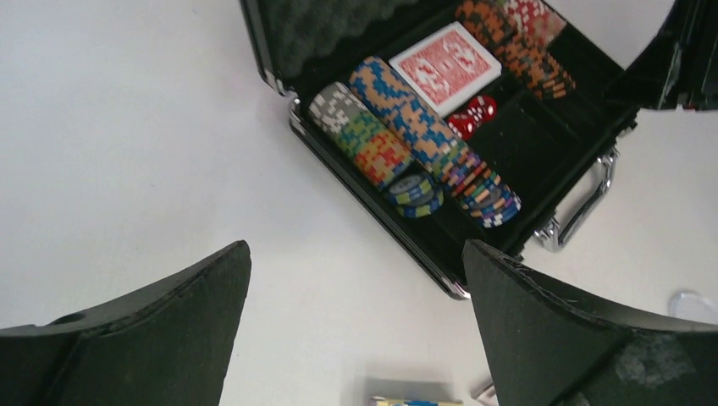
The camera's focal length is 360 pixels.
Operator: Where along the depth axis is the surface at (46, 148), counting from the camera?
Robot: around 27.6cm
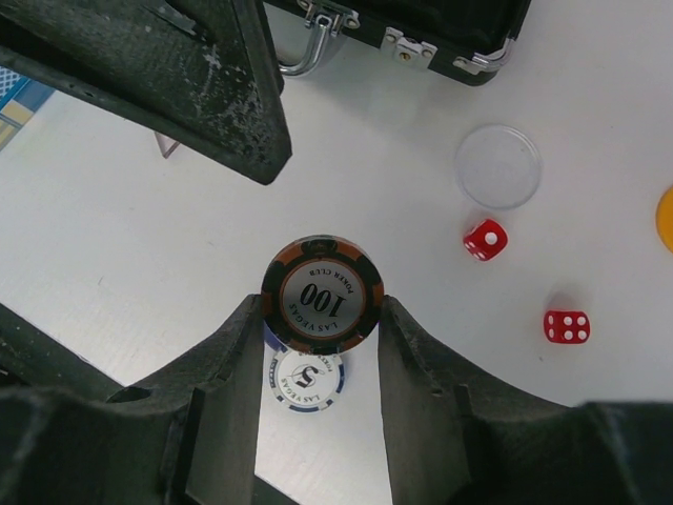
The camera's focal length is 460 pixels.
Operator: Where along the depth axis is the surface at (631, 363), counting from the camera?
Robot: around 26.1cm
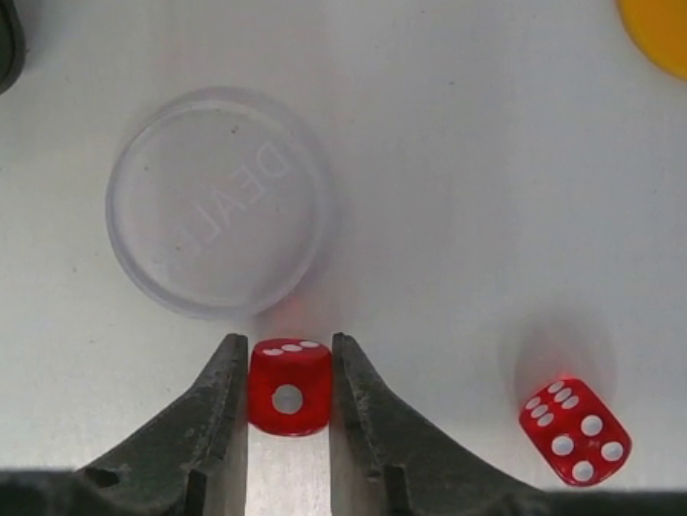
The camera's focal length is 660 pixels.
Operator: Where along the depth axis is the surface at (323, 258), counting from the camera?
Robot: around 15.5cm
